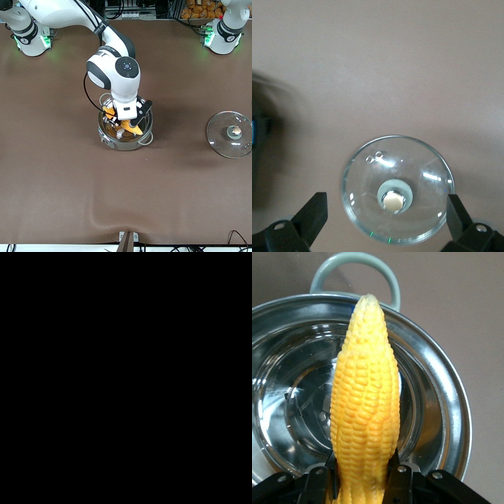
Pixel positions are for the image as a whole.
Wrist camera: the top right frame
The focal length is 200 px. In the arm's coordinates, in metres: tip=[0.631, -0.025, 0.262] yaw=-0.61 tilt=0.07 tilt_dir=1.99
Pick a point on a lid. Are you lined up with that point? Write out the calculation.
Lid: at (430, 178)
Spot straight below the gripper: (403, 151)
Offset right in the picture ≈ 0.055 m
Offset up in the picture ≈ -0.057 m
Picture right, in the arm's axes = (cos(yaw), sin(yaw)) = (cos(-0.61), sin(-0.61)) = (0.820, -0.573)
Picture up, in the arm's axes = (-sin(yaw), cos(yaw)) = (0.573, 0.820)
Move = offset right · picture right + offset up · picture up = 0.055 · (0.820, -0.573) + (-0.057) · (0.573, 0.820) = (0.012, -0.078) m
Target = tip + move = (0.631, -0.025) + (0.012, -0.078) = (0.643, -0.103) m
Length of the move = √(0.012² + (-0.078)²) = 0.079 m
Lined up (within 0.02 m)? 0.079 ≥ 0.02, so no
